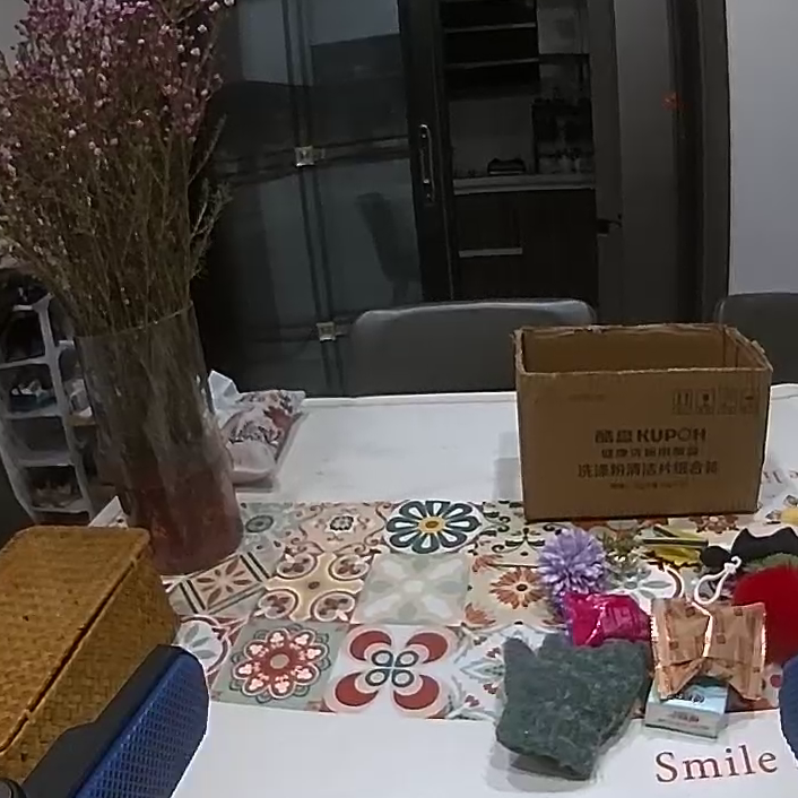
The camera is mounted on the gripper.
Looking through the camera, which side of the green knitted glove does the copper foil bow sit on, right or left?

right

For a vector drawn from the green knitted glove to the red pompom in image coordinates, does its horizontal component point left or right?

right

If this photo were turned upside down, would the purple flower @ (575,563) show up to the right or left of the red pompom?

right

From the camera's view, which side of the copper foil bow faces away from the purple flower @ (575,563), left or right, so a sideways reach there won't hit the purple flower @ (575,563)?

right

